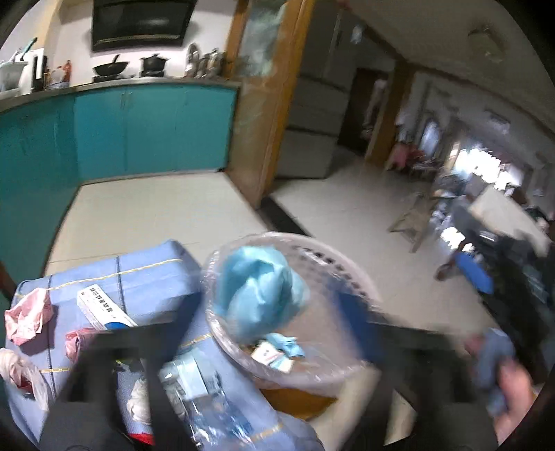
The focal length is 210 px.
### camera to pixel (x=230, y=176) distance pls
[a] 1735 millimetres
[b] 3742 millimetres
a

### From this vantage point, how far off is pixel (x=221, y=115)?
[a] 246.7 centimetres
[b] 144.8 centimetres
b

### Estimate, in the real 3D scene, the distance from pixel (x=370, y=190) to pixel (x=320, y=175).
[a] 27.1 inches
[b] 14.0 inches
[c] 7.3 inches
a

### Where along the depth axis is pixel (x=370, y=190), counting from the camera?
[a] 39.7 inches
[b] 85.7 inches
b

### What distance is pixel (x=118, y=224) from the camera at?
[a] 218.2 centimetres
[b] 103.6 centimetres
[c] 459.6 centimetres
b

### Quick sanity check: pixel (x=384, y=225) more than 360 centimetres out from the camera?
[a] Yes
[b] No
b

